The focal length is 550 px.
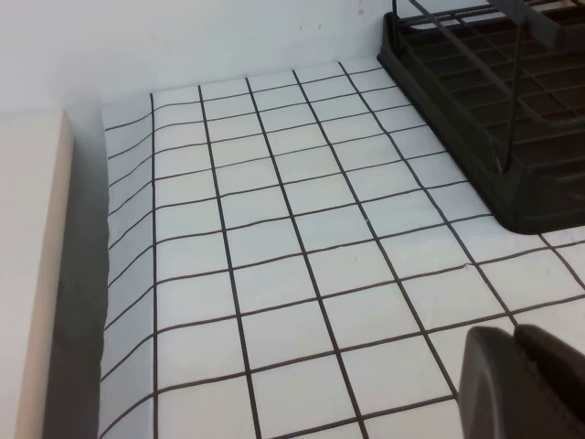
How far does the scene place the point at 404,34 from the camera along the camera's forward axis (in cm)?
53.5

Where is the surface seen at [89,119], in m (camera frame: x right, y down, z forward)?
(-0.200, -0.103, 0.546)

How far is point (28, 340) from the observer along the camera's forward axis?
0.33 metres

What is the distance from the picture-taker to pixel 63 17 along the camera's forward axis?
0.48 meters

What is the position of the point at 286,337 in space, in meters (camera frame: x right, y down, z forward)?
(-0.004, 0.061, 0.300)

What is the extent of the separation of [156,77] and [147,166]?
0.413ft

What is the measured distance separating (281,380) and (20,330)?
0.16 meters

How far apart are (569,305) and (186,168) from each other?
28.2 cm

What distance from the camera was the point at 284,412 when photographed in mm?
267

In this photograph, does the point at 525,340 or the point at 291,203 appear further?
the point at 291,203

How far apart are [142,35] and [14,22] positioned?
0.347ft

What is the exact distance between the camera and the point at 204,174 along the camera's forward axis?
1.406 ft

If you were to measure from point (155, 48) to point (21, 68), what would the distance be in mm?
120

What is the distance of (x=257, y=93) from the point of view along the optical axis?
52.1 centimetres

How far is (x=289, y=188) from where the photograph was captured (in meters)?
0.40

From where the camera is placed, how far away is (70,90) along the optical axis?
525 millimetres

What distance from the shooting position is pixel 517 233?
0.35 meters

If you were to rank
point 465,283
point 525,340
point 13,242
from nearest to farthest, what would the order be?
point 525,340 → point 465,283 → point 13,242

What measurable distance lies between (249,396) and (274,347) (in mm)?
31

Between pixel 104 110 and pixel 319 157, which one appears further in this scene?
pixel 104 110

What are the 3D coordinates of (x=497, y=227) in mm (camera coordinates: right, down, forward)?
(128, 2, 353)

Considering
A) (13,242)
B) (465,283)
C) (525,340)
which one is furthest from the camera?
(13,242)

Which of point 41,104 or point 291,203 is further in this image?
point 41,104
